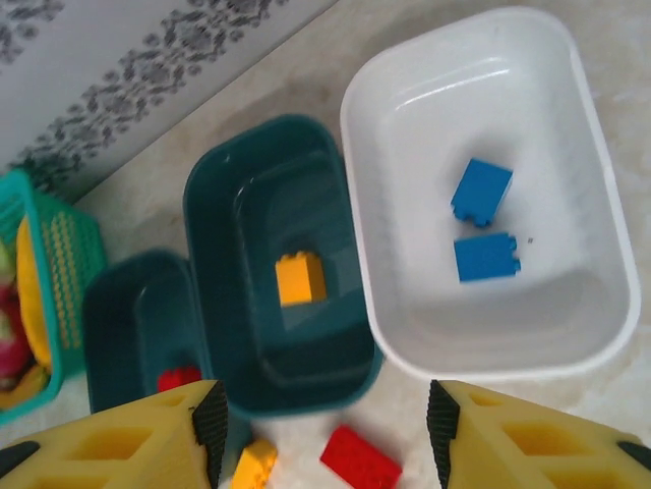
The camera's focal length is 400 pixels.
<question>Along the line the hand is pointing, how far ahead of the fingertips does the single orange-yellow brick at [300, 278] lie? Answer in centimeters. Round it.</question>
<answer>About 24cm, forward only.</answer>
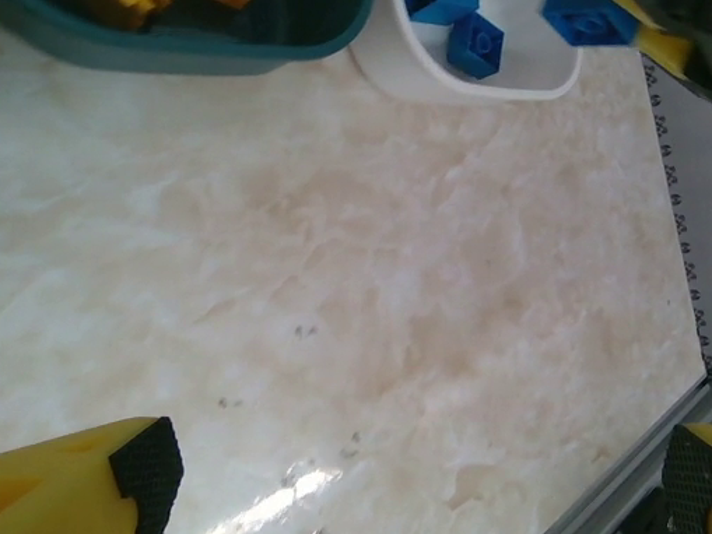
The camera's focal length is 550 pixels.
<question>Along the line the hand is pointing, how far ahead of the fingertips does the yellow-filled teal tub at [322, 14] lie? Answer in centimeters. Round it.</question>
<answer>About 24cm, forward only.</answer>
